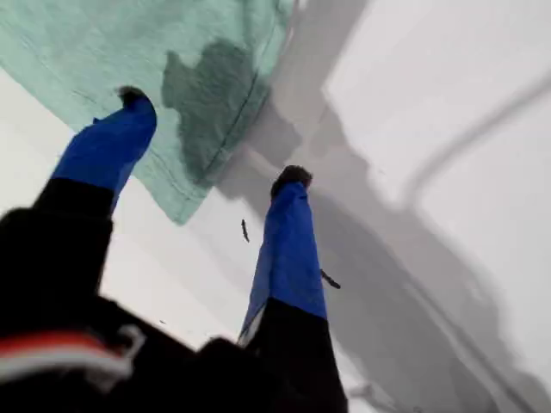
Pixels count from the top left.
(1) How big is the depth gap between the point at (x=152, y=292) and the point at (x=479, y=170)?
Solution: It's 10.8 centimeters farther away.
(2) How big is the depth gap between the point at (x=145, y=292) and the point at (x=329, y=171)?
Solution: It's 8.7 centimeters farther away.
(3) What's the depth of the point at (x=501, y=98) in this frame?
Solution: Its depth is about 11.4 centimeters.
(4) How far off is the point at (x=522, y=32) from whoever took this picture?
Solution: 10.5 centimeters.
